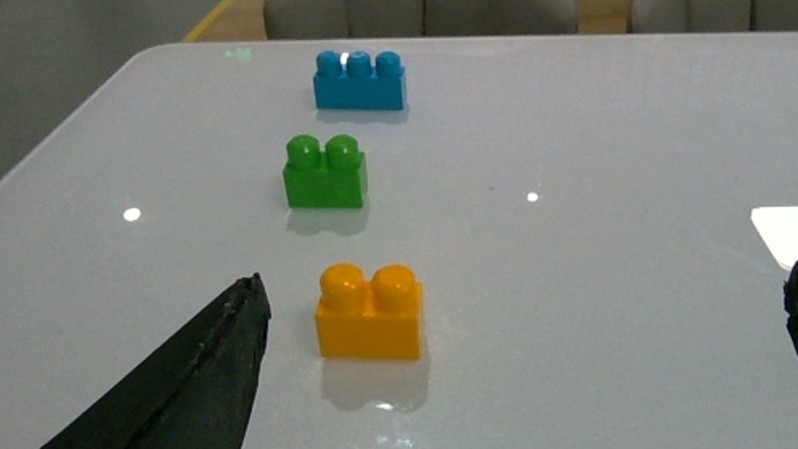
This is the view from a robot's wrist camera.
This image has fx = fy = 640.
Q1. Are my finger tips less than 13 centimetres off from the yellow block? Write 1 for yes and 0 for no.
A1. 0

